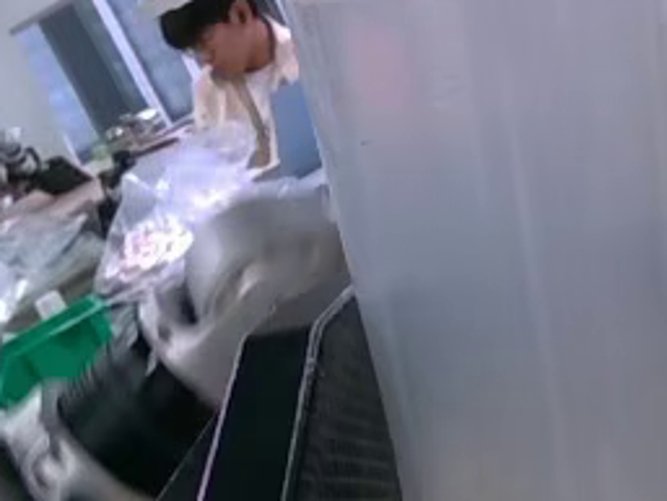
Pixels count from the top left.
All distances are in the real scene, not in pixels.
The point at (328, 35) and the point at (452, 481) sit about 0.04 metres from each other.
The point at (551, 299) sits 0.09 metres from the camera.
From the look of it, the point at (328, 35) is 0.08 metres from the camera.
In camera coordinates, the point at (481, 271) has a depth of 0.09 metres.
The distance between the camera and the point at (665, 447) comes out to 0.09 metres.
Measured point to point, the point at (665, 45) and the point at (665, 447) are 0.04 metres apart.
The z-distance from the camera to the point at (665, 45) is 0.08 metres.
